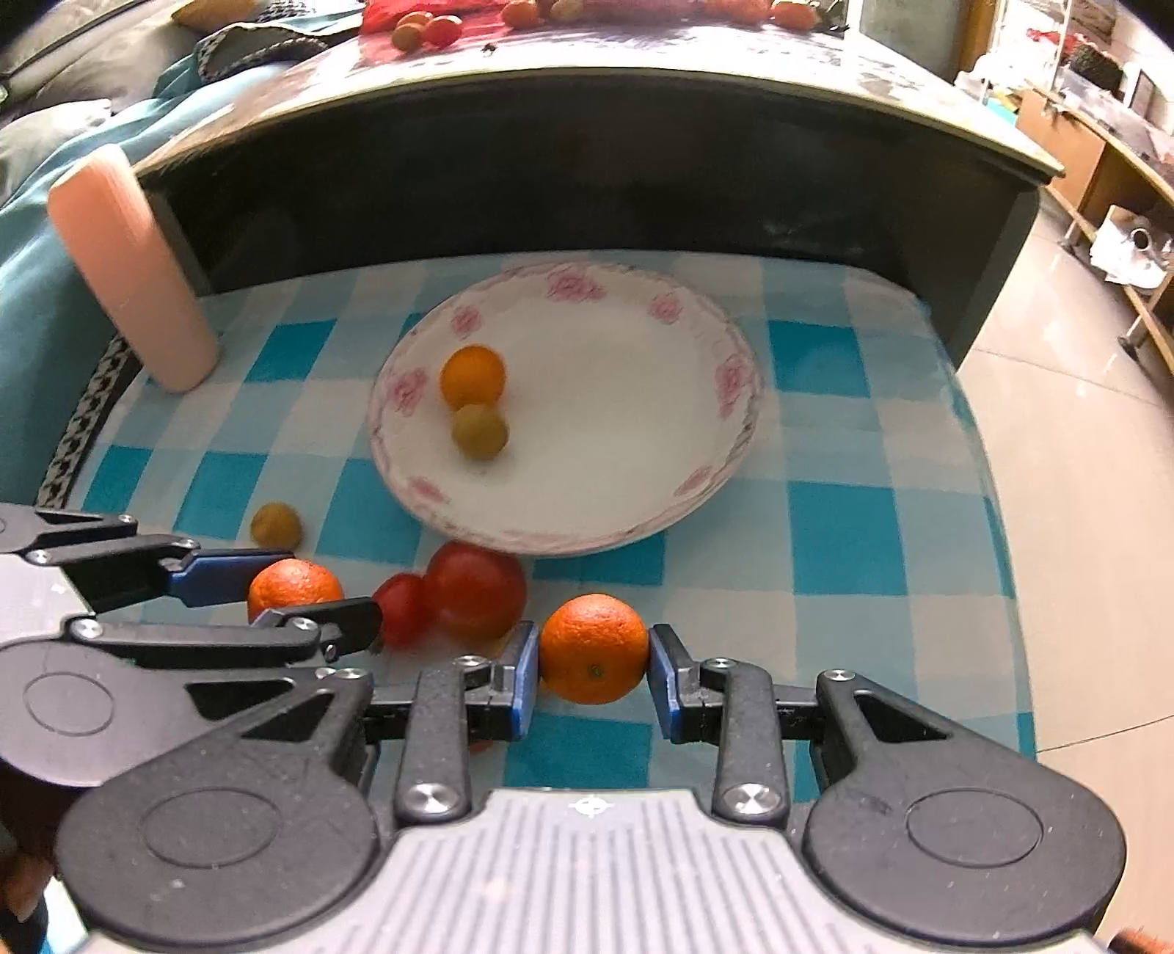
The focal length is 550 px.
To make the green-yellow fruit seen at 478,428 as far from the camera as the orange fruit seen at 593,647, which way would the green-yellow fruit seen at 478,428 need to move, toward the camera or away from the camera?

Toward the camera.

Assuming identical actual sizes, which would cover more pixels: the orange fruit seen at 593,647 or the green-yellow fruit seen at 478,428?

The orange fruit.

